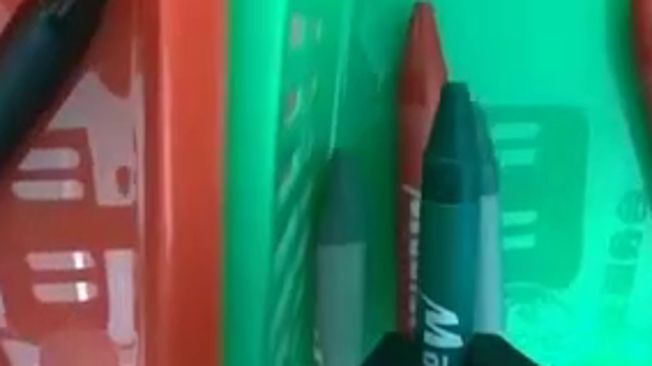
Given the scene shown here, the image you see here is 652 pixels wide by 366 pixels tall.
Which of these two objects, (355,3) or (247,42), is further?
(355,3)

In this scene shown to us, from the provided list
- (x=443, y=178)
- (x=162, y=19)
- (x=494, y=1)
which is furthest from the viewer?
(x=494, y=1)

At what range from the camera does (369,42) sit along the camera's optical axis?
114 millimetres

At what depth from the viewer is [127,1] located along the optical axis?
0.353 ft

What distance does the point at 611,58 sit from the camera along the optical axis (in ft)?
0.39

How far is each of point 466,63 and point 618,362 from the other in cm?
6.1

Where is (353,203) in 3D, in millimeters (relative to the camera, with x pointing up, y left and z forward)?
(-3, -4, 114)

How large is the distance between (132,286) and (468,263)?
0.05 meters

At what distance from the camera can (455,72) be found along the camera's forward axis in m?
0.12

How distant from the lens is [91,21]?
0.343 ft

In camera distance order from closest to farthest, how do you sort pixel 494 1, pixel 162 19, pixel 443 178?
pixel 162 19 < pixel 443 178 < pixel 494 1

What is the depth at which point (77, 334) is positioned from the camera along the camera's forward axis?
0.388 feet

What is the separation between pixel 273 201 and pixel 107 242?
0.189 ft

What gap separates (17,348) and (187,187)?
71 millimetres

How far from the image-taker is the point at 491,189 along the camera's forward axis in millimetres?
97

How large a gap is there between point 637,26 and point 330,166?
0.05 metres

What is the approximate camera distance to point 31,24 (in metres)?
0.10

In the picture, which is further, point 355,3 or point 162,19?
point 355,3

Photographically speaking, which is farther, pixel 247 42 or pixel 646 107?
pixel 646 107

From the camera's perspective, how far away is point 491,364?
0.301 feet

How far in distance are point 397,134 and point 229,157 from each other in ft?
0.18

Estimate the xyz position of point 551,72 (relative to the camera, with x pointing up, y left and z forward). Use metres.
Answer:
(0.018, -0.036, 0.118)

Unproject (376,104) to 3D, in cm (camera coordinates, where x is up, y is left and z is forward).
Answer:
(1.2, -0.8, 11.6)
